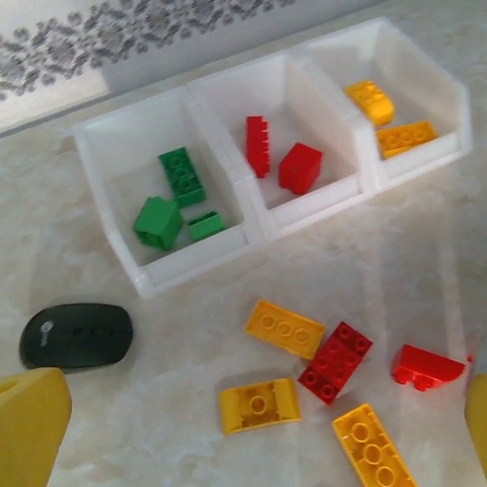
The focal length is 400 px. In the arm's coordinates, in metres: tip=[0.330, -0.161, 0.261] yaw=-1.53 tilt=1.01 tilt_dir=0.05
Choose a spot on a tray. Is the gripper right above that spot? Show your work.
Tray: pixel (200, 262)
Where the gripper would land: (271, 461)
Offset right in the image ~ -0.061 m
Offset up in the image ~ 0.154 m
Image right, in the arm's axes = (cos(yaw), sin(yaw)) = (cos(-1.53), sin(-1.53)) = (0.041, -0.999)
Image up, in the arm's axes = (-sin(yaw), cos(yaw)) = (0.999, 0.041)
Move = offset right * image right + offset up * image up = -0.061 * (0.041, -0.999) + 0.154 * (0.999, 0.041) = (0.151, 0.067) m
Goal = tip + move = (0.330, -0.161) + (0.151, 0.067) = (0.481, -0.094) m
Length of the move = sqrt(0.151**2 + 0.067**2) = 0.165 m
Lined up (within 0.02 m)? 0.165 >= 0.02, so no
